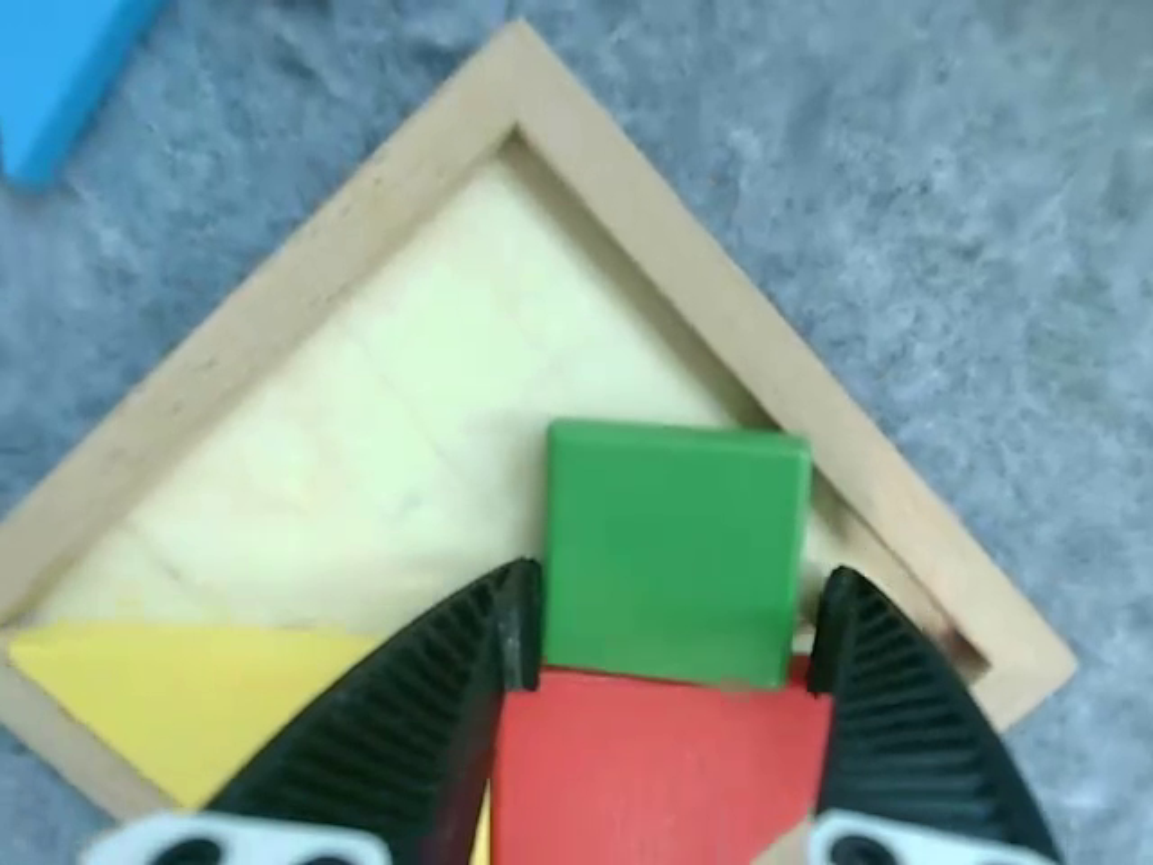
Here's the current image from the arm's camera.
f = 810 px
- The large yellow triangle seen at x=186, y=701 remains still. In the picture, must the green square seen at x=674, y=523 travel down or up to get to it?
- Down.
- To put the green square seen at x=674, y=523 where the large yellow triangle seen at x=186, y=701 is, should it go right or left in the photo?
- Left.
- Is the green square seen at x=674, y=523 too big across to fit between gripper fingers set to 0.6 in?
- Yep.
